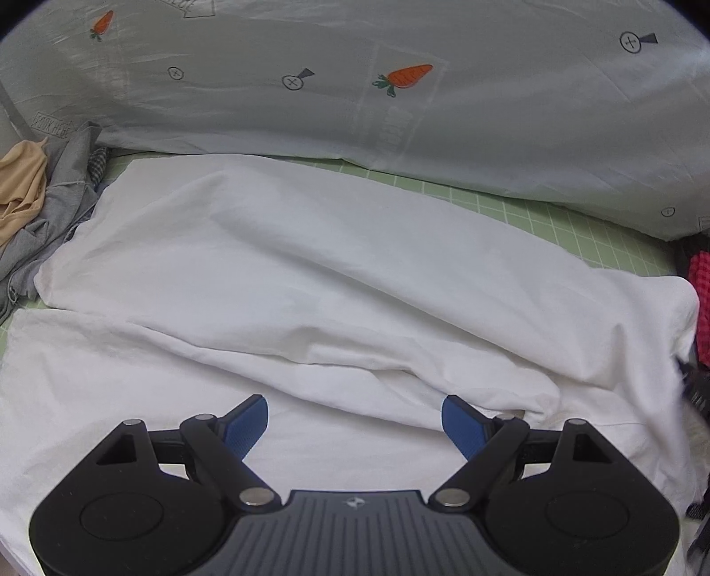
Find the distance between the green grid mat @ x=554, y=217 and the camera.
40.2 centimeters.

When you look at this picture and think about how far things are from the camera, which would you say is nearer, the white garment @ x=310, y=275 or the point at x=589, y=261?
The white garment @ x=310, y=275.

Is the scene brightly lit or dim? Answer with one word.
Bright

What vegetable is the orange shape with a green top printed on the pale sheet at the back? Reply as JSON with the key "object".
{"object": "carrot"}

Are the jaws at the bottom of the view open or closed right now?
Open

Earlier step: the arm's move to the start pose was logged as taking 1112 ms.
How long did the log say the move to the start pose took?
1112 ms

